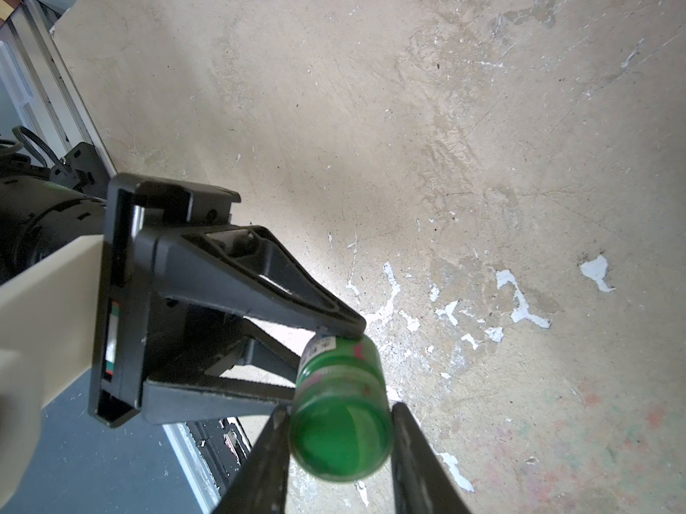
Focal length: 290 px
Relative to the camera, the point at x=320, y=374 sits at a depth of 9.2 cm.
In this image, the depth of the point at x=370, y=442 is roughly 8.4 cm.
The distance from the camera to the point at x=227, y=122 is 32.0 cm.
The point at x=592, y=144 sits 25.6 cm from the camera.
